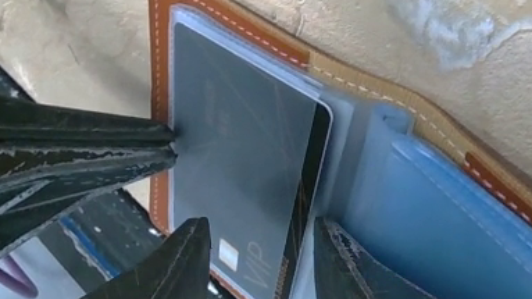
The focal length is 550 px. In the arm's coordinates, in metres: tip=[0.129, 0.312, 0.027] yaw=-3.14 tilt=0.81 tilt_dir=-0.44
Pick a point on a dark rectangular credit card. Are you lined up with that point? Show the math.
Dark rectangular credit card: at (243, 148)
Going straight down, the gripper lands at: (276, 217)
Error right in the image ≈ -0.013 m
Error up in the image ≈ 0.017 m
Image right, in the arm's axes = (cos(yaw), sin(yaw)) = (cos(-3.14), sin(-3.14)) = (-1.000, -0.002)
Image up, in the arm's axes = (-sin(yaw), cos(yaw)) = (0.002, -1.000)
Move = error right × image right + error up × image up = -0.013 × (-1.000, -0.002) + 0.017 × (0.002, -1.000) = (0.013, -0.017) m
Target = tip + move = (0.129, 0.312) + (0.013, -0.017) = (0.142, 0.295) m
Length of the move = √(0.013² + (-0.017)²) = 0.021 m
Lined up (within 0.02 m)? 0.021 ≥ 0.02, so no
